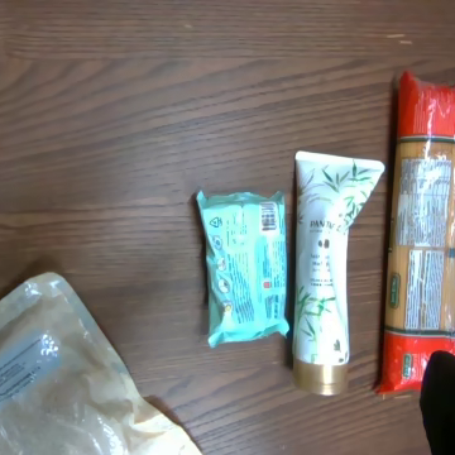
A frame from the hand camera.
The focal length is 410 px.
Q1. From the camera's view, which side of the green packet near (242,215) should you push, right or left, to slide it away from the tube near (338,178)?
A1. right

Q2. Cutting the print down the middle and keeping only the left piece, would you still have most of the long orange spaghetti packet near (439,108)?
A2. no

Q3. Splitting the picture with one vertical line so the long orange spaghetti packet near (439,108) and the tube near (338,178) land on different sides, which side gets the long orange spaghetti packet near (439,108): left or right?
A3. right

Q4. If you scatter-plot the objects' pixel coordinates on matplotlib's default y-up axes without inverting them, which of the long orange spaghetti packet near (439,108) or the tube near (338,178) is plotted higher?
A4. the tube

